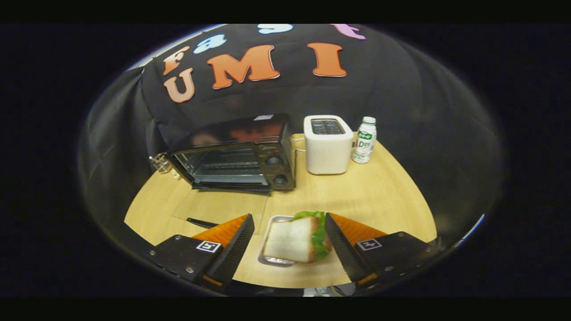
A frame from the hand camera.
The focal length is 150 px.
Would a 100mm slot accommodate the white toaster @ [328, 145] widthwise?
Nope
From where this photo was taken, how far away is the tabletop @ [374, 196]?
337mm
